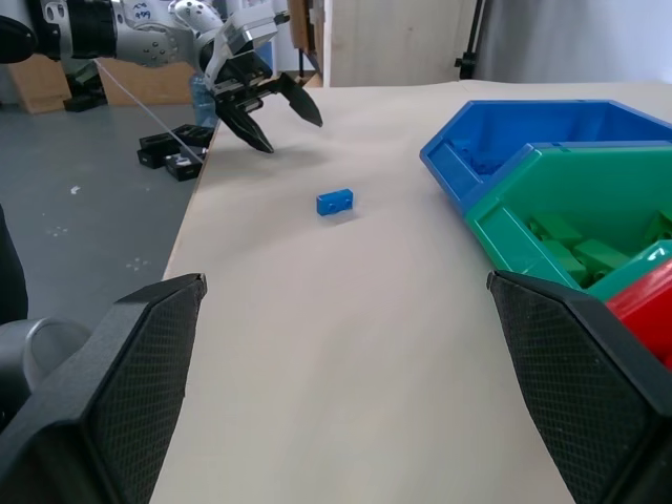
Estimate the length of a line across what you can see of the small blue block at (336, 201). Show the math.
True span ≈ 3.1 cm
Opposite edges: (317, 207), (352, 198)
Span in pixels = √((352 − 317)² + (207 − 198)²) = 36 px
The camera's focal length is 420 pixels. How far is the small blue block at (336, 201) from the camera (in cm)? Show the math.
Depth = focal length × true span ÷ span in pixels = 420 × 3.1 ÷ 36 = 36.2 cm
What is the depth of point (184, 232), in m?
0.330
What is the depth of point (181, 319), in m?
0.085
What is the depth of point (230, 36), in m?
0.377
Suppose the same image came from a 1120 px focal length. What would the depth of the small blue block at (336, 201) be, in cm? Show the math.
Depth = focal length × true span ÷ span in pixels = 1120 × 3.1 ÷ 36 = 96.4 cm
